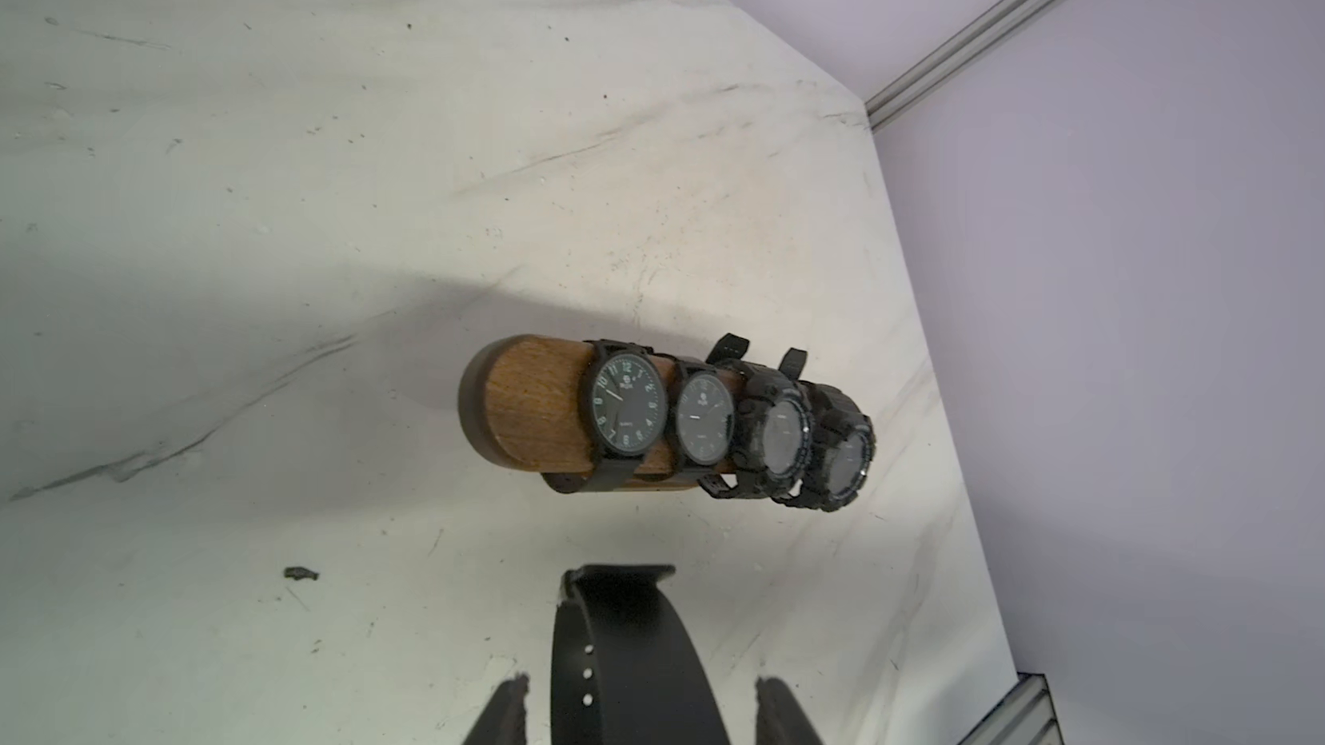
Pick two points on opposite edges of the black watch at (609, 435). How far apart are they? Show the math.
Physical size ≈ 6.1 cm
Opposite edges: (590, 491), (641, 346)
Size in pixels = √((641 - 590)² + (491 - 346)²) = 154 px
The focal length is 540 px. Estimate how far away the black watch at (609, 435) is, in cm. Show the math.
Depth = focal length · physical size / size in pixels = 540 · 6.1 / 154 = 21.4 cm
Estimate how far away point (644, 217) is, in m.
0.39
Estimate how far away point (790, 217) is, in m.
0.53
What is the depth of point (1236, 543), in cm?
52.3
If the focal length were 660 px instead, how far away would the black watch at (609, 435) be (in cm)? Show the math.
Depth = focal length · physical size / size in pixels = 660 · 6.1 / 154 = 26.1 cm
